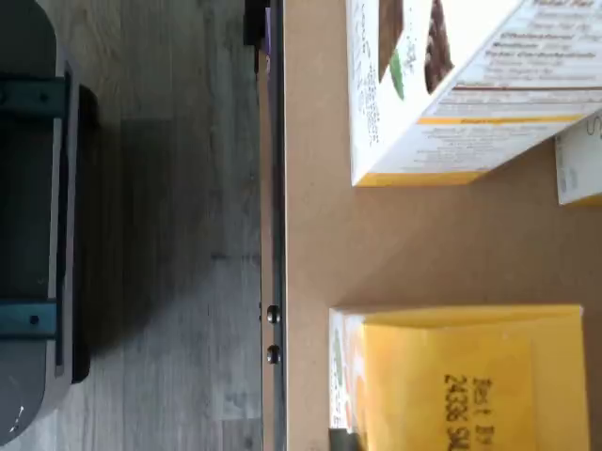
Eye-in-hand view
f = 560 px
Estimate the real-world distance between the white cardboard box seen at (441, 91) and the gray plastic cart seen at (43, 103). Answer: 0.577 m
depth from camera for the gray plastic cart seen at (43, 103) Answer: 0.608 m
